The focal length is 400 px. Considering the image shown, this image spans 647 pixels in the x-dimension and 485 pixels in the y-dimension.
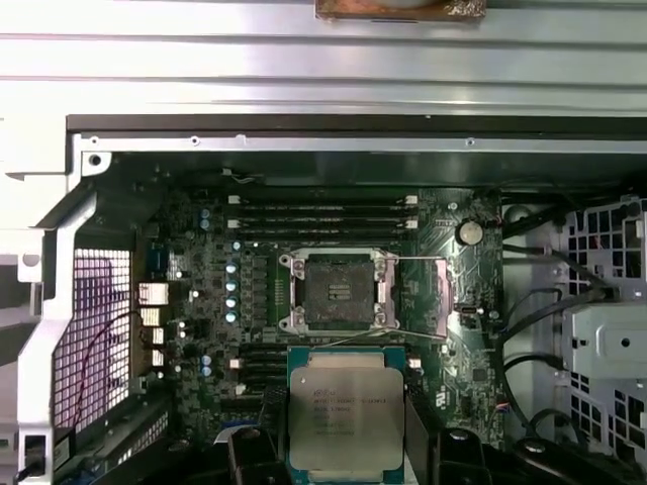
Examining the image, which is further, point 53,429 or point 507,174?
point 507,174

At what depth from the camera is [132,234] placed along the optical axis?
1.016ft

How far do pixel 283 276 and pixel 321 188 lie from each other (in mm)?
83

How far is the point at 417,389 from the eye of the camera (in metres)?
0.148

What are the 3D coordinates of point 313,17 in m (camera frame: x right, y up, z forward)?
(-0.007, 0.216, 0.375)

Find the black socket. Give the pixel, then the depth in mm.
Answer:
[339,291], 344 mm

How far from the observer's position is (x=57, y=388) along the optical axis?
0.207 m

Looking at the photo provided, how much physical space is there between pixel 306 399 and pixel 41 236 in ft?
0.548

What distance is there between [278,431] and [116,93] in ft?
1.197

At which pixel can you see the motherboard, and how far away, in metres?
[202,303], 0.344 metres

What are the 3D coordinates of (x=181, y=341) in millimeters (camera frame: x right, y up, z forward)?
(-119, -80, 340)

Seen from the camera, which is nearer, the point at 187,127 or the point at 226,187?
the point at 187,127

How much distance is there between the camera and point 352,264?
344mm

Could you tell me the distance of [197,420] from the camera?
34.1 centimetres

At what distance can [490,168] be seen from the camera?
0.281m

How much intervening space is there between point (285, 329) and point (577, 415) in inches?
10.40

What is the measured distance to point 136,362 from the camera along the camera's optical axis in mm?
315

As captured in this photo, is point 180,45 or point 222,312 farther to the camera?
point 180,45

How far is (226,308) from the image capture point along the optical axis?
1.127ft
